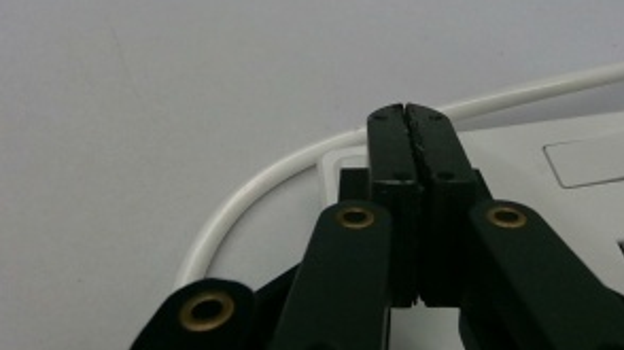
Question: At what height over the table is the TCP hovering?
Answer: The tips are 3.8 cm up.

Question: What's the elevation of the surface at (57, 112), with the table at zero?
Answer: It's 0.0 cm up.

